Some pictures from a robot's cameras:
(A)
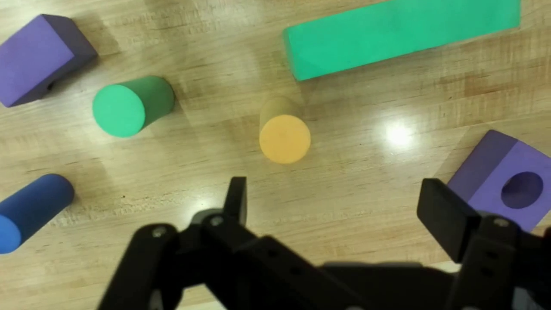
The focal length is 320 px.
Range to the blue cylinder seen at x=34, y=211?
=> Roughly 27.5 centimeters.
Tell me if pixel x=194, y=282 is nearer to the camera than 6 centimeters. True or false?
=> false
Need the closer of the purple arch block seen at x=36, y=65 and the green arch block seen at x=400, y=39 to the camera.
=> The green arch block is in front.
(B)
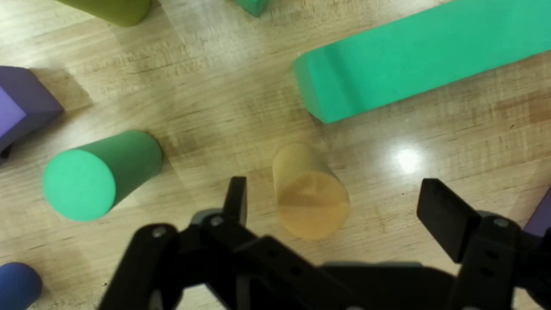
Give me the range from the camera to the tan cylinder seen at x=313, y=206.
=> Looks like 16.0 centimeters.
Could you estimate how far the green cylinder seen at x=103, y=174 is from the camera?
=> Looks like 16.1 centimeters.
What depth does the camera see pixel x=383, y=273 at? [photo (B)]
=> That's 9.1 centimeters.
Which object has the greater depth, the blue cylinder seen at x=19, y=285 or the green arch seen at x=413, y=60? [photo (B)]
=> The blue cylinder is the more distant one.
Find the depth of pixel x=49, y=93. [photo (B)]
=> I'd estimate 22.3 centimeters.
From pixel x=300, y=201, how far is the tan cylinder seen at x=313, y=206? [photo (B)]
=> roughly 0.7 centimeters
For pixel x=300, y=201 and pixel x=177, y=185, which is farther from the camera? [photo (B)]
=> I think pixel x=177, y=185.
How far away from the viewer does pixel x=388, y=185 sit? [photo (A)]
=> It's about 32.5 centimeters away.
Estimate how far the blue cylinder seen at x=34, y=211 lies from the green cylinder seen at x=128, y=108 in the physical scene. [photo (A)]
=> Best guess: 14.3 centimeters.
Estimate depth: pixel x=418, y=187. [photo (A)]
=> It's about 32.6 centimeters away.
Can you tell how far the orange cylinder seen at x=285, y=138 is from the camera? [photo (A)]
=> That's 22.7 centimeters.
